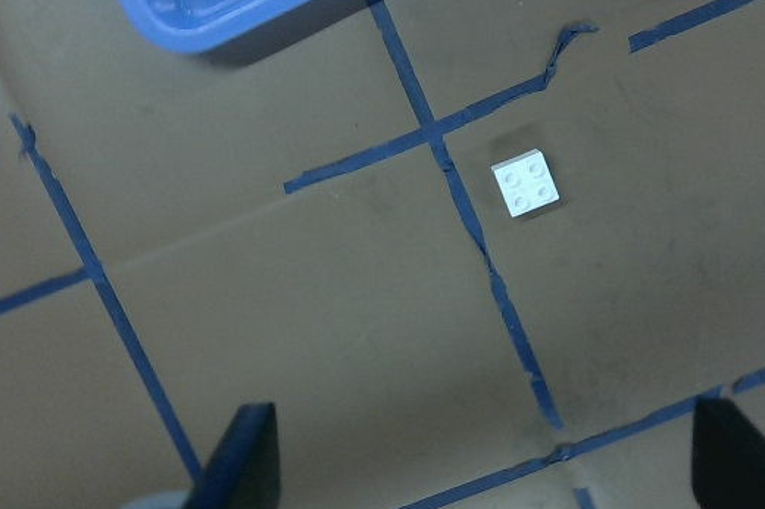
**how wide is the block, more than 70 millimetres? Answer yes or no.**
no

